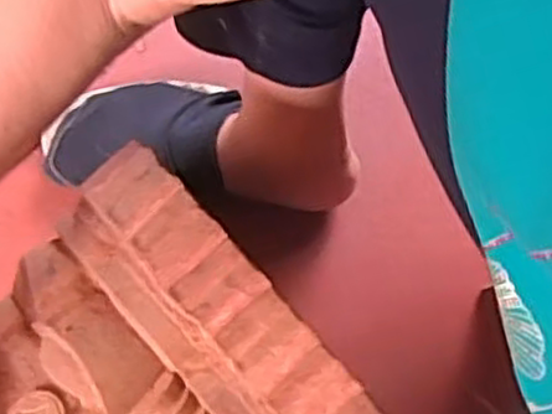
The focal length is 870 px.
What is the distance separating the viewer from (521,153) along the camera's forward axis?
0.276 m

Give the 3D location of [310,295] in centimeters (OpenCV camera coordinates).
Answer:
(2.6, 6.8, 67.7)

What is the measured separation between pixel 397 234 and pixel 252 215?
111 mm

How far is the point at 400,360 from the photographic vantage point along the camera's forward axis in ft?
2.218

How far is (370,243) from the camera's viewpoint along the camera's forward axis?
2.227 ft

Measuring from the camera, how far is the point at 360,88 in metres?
0.650

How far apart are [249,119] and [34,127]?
0.727 feet

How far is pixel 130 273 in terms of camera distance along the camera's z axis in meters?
0.443

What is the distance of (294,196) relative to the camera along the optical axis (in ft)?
2.064

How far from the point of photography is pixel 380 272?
26.81 inches

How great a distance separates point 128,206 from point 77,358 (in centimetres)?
8.3

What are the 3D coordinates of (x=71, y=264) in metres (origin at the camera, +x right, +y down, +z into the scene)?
(-0.112, 0.032, 0.471)

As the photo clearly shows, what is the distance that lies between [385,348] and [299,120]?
0.207 metres

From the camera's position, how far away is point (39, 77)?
0.355 meters

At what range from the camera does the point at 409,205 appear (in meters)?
0.676

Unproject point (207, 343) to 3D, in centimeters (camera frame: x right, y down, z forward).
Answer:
(-3.4, 6.9, 43.9)

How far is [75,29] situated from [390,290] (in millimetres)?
396

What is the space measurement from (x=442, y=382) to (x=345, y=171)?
179mm
